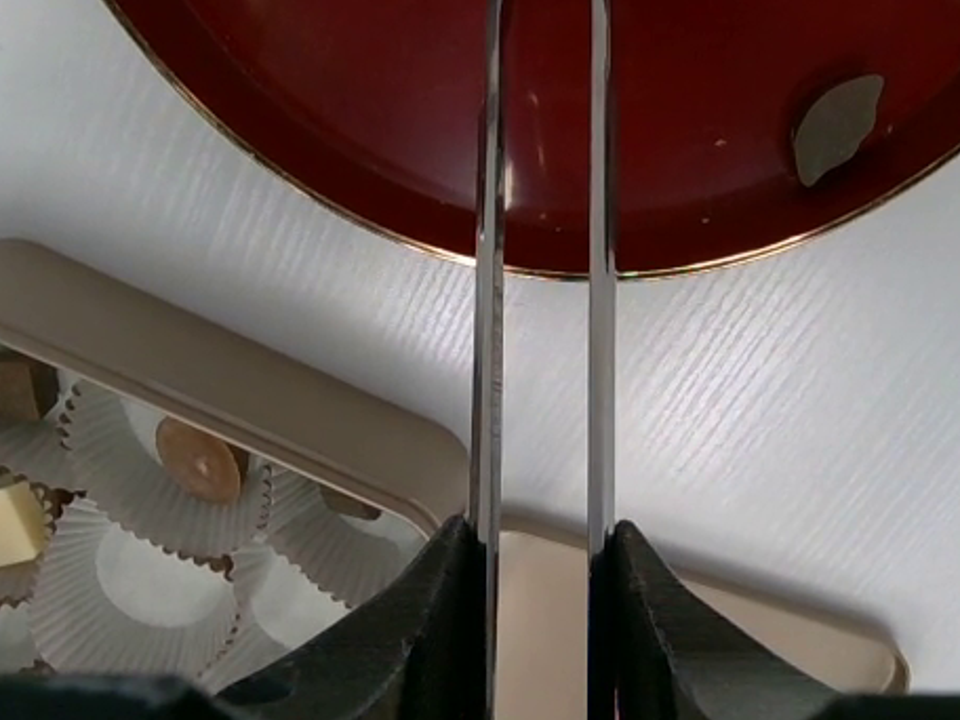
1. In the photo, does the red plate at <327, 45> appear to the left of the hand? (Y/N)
Y
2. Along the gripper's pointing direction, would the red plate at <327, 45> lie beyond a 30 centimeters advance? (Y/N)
N
